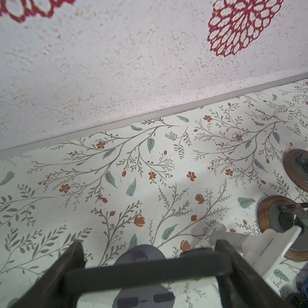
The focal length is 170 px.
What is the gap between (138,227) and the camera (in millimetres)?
257

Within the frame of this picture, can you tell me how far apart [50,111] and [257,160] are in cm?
39.8

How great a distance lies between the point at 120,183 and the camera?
0.943 feet

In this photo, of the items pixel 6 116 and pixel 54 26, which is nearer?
pixel 54 26

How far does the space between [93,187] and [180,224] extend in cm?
14.8

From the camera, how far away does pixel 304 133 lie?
1.309ft

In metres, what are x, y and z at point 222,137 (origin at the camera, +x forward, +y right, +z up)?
(0.365, 0.144, 0.033)

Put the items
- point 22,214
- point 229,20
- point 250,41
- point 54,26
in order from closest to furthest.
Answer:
1. point 54,26
2. point 22,214
3. point 229,20
4. point 250,41

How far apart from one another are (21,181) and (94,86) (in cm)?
18.7

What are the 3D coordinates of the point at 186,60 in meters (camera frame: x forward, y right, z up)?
(0.345, 0.064, 0.175)

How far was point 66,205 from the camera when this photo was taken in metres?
0.260

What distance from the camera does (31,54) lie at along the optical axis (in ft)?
0.740

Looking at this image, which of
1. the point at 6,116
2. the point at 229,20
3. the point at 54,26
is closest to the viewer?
the point at 54,26

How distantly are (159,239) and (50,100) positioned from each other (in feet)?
0.889

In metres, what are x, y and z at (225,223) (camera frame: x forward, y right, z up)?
(0.275, 0.113, -0.103)

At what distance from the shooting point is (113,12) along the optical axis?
230mm

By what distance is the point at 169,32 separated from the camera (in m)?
0.286

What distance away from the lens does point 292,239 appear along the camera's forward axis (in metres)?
0.152

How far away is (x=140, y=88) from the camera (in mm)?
347

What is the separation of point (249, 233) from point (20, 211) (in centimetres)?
34.5

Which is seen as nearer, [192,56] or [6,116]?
[6,116]

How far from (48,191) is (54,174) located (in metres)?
0.027

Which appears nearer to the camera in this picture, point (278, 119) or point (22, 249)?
point (22, 249)
